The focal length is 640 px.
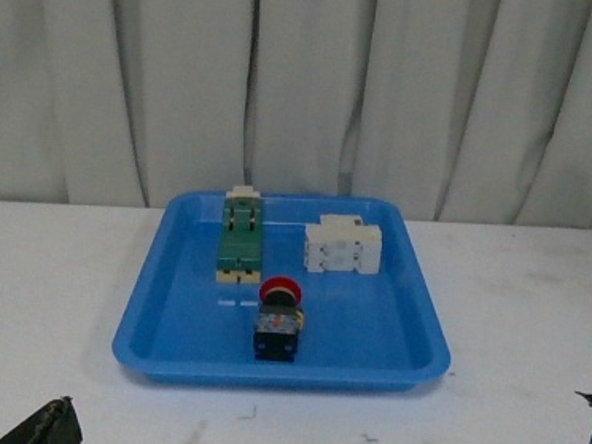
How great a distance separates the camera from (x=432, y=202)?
2.444 feet

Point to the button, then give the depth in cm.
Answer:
(279,319), 50.7 cm

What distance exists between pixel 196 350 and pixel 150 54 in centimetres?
30.9

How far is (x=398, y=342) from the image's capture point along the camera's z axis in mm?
542

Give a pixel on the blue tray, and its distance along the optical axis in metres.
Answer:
(177, 342), 0.526 metres

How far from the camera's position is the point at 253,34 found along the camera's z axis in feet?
2.118

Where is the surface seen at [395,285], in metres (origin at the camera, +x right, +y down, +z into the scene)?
(0.095, 0.062, 0.611)

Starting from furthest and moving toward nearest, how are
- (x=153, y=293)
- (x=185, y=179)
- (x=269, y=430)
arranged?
1. (x=185, y=179)
2. (x=153, y=293)
3. (x=269, y=430)

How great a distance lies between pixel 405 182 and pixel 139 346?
0.371 metres

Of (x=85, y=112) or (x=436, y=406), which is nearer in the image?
(x=436, y=406)

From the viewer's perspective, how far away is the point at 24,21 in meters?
0.635

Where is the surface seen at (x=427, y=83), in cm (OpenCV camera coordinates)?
(13.3, -14.0, 66.5)

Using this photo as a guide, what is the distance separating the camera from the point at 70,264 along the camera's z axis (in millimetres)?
629

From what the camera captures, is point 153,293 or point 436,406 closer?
point 436,406

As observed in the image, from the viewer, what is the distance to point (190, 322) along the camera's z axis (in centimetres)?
55.2

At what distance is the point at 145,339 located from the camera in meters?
0.504

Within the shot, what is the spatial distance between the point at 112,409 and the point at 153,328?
93 mm

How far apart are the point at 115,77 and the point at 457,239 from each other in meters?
0.409

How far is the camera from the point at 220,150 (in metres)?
0.703
